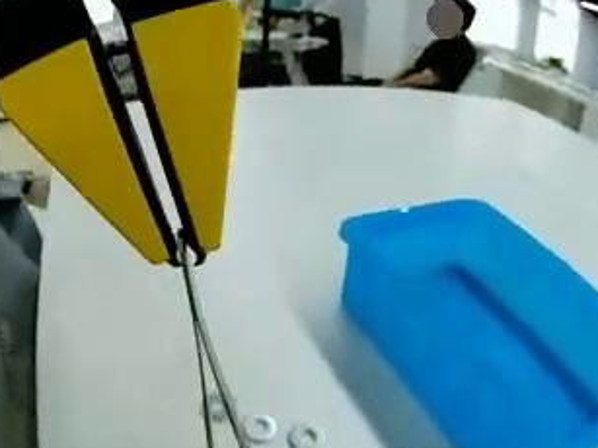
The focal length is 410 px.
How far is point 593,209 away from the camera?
44.5 cm

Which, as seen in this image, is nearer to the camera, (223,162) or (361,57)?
(223,162)

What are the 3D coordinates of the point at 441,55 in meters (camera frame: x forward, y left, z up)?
(1.922, -0.748, 0.888)

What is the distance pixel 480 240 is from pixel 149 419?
0.760 ft

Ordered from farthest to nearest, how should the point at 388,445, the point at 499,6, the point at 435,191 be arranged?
the point at 499,6 → the point at 435,191 → the point at 388,445

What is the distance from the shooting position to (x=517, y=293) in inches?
9.33

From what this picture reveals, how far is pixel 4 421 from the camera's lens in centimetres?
15.3

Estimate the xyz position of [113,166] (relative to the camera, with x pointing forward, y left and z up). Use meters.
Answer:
(0.065, 0.031, 0.011)

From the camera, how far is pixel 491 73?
8.676ft

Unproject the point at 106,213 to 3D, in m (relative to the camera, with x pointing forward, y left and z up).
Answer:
(0.066, 0.033, 0.003)

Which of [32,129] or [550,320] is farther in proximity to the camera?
[550,320]

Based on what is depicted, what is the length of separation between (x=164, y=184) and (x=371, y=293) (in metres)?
0.241

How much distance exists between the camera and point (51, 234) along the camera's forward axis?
0.285 m

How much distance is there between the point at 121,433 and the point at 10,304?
0.418 feet

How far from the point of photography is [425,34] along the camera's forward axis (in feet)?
11.880

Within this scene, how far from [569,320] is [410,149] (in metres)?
0.346

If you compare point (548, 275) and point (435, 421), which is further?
point (548, 275)

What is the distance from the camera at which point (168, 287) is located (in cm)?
24.1

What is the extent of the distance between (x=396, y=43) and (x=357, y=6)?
828 millimetres

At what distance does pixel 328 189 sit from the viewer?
379mm

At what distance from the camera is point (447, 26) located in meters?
1.901

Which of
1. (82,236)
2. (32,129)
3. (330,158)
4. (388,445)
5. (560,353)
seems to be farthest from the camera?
(330,158)
